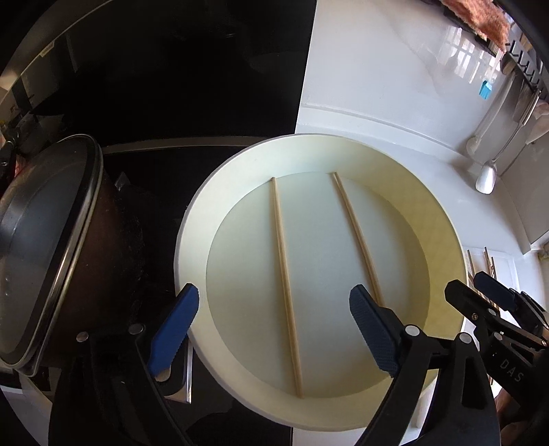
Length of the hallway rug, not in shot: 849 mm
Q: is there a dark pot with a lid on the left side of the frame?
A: Yes, a dark lidded pot is at the left edge.
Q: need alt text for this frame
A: Wrist-camera view of a robot gripper above a large pale bowl with two thin wooden sticks in it.
Q: What is the Euclidean distance between the white bowl @ (192,240) and the surface at (230,273)? Use inches.
A: 2.0 inches
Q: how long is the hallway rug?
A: 849 mm
Q: Could you check which is nearer to the camera, the surface at (133,143) or the surface at (137,250)?
A: The surface at (137,250)
Q: Say whether the surface at (230,273) sits closer to the lens than the white bowl @ (192,240) does. Answer yes or no.
A: No
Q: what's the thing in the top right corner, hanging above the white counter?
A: a pinkish-brown cloth
